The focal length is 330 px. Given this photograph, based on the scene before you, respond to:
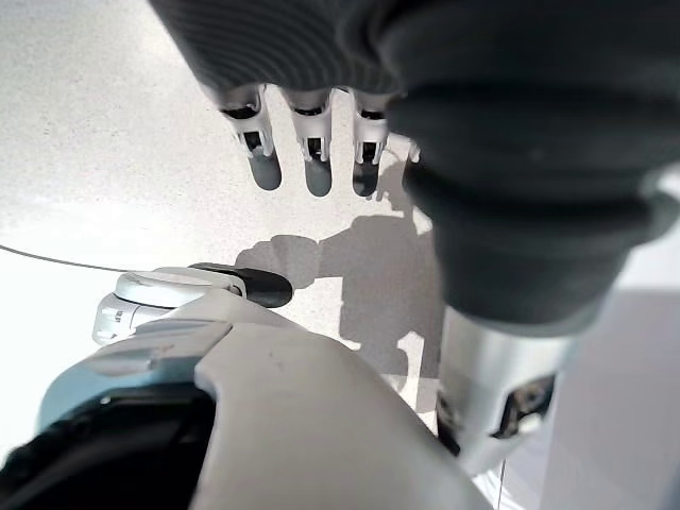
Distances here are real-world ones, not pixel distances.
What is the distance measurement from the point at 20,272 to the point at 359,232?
2.046 ft

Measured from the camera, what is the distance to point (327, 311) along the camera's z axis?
2.380ft

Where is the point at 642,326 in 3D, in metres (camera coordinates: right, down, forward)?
(0.407, 0.058, 0.433)

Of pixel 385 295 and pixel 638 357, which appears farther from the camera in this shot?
pixel 385 295

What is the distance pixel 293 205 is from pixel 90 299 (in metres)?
0.414

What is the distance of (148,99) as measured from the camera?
61.3 centimetres

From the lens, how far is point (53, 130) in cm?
56.8

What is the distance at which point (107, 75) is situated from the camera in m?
0.594

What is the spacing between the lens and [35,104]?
22.04 inches

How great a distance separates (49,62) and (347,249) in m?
0.630

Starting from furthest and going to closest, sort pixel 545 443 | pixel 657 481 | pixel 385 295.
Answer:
pixel 385 295 > pixel 545 443 > pixel 657 481

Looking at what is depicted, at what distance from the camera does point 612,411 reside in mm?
447

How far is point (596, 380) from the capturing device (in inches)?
18.75

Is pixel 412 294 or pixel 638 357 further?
pixel 412 294

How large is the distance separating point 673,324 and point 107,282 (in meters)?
0.846

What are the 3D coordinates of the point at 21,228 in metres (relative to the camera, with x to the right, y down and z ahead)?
(-0.527, -0.091, 0.555)

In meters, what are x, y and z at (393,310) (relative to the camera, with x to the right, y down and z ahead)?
(0.141, 0.066, 0.766)

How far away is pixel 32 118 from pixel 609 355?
0.986 m

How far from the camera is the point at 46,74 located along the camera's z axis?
565mm

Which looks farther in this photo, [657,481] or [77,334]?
[77,334]

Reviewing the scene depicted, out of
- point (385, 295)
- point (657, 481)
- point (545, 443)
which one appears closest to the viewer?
point (657, 481)

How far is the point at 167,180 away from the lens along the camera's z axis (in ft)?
2.037

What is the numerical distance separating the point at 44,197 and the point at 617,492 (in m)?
0.972
